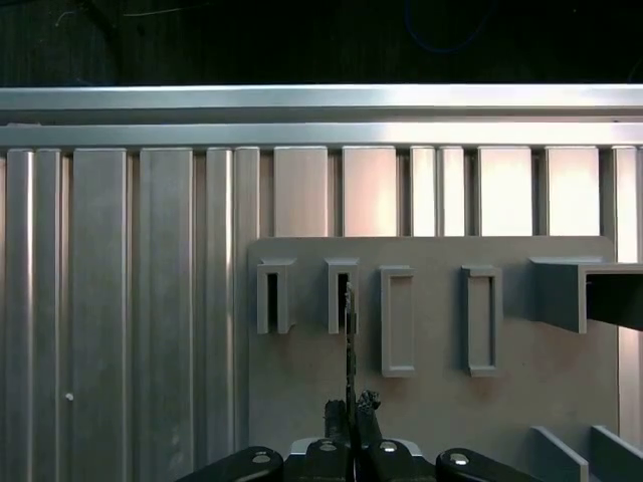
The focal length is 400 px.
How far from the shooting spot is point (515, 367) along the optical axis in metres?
0.22

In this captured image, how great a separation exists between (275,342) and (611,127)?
230mm

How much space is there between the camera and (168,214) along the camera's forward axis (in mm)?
229

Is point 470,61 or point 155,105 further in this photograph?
point 470,61

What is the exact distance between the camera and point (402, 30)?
39.07 inches

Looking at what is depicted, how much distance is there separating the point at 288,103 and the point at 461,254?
0.13 m

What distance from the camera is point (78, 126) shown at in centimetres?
23.0

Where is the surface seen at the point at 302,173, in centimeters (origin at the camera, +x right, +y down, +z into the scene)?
(-1.0, -4.2, 22.8)

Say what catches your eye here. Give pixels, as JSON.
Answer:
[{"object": "slotted holder block", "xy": [343, 297]}, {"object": "ram", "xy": [349, 341]}]

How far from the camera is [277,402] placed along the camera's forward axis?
0.22m

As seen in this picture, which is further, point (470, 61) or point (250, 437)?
point (470, 61)

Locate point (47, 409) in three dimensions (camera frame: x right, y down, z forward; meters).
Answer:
(-0.159, 0.095, 0.230)

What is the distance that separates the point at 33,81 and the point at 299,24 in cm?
70.4

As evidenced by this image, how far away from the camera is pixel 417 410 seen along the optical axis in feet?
0.73

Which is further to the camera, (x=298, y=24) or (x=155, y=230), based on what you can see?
(x=298, y=24)

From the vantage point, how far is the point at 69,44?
3.323 feet

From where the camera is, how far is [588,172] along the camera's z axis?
229mm

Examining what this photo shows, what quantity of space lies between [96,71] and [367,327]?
1.10 metres
